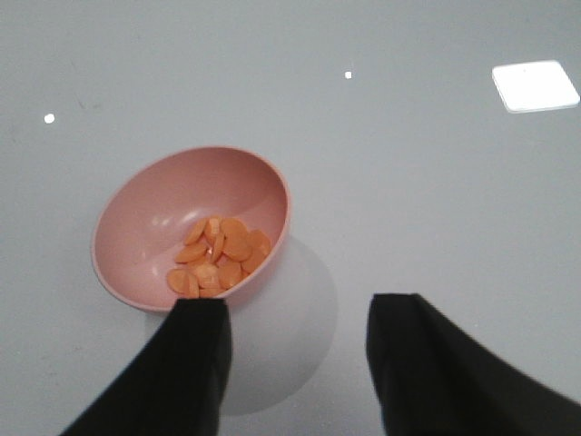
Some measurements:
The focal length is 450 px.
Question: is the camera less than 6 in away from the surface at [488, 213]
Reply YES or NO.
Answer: NO.

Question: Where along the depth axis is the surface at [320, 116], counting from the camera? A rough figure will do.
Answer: 17 in, roughly.

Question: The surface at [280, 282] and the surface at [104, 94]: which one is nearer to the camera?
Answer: The surface at [280, 282].

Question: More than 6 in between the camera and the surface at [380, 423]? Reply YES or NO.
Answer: YES.

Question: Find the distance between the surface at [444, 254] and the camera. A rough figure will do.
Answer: Looks like 13 in.

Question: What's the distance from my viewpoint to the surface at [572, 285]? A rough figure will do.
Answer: Roughly 12 in from the viewpoint.

